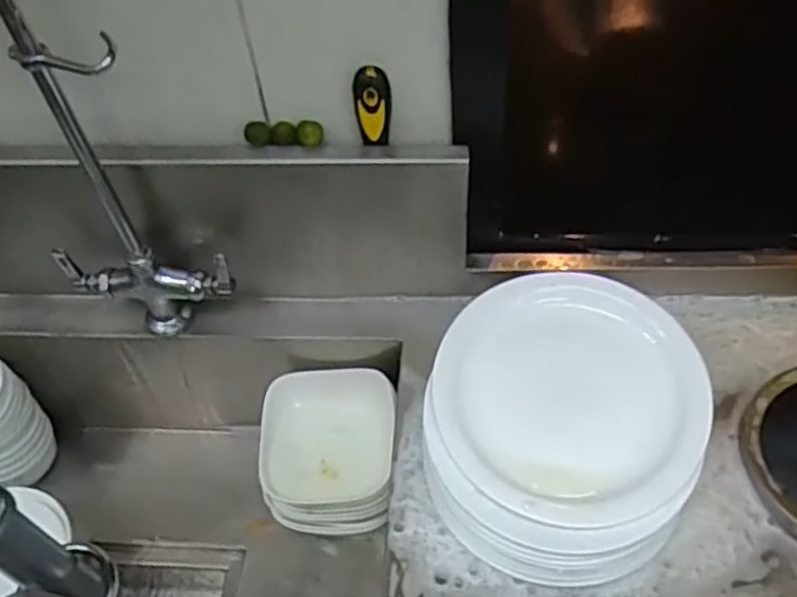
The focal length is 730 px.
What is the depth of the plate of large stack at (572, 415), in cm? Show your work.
Opposite edges: (431, 401), (712, 401)
Actual span ≈ 24.0 cm
Apparent span = 712 - 431 = 281 px
Depth = focal length × actual span / apparent span = 730 × 24.0 / 281 = 62.3 cm
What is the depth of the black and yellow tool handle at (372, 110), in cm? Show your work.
Opposite edges: (372, 64), (372, 145)
Actual span ≈ 7.5 cm
Apparent span = 145 - 64 = 81 px
Depth = focal length × actual span / apparent span = 730 × 7.5 / 81 = 67.6 cm
